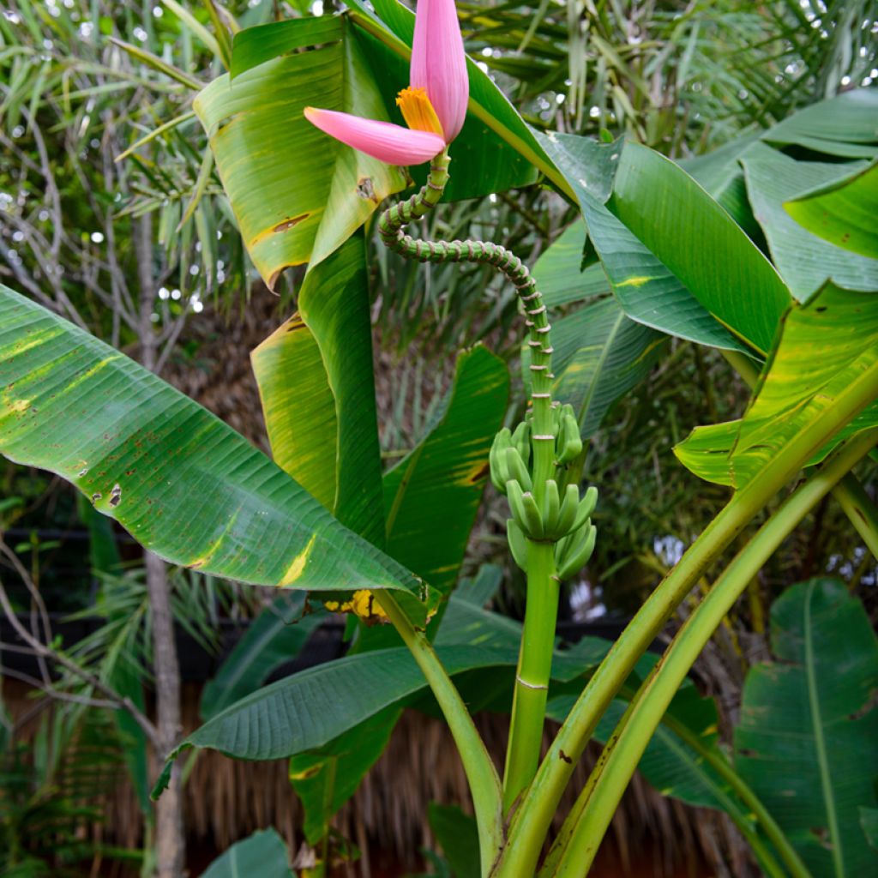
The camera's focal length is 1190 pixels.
> Which is the longer object end to end, the unripe green banana at (500, 460) or the pink bract at (378, 137)? Answer in a sentence.
In actual size, the bigger of the pink bract at (378, 137) and the unripe green banana at (500, 460) is the pink bract.
> The unripe green banana at (500, 460) — how wide is it in reality, in m? Answer in a sentence.
The unripe green banana at (500, 460) is approximately 0.02 m in width.
> What depth does the camera see the pink bract at (378, 137) at, in m? Answer in a sentence.
The photo places the pink bract at (378, 137) at a depth of 1.10 m.
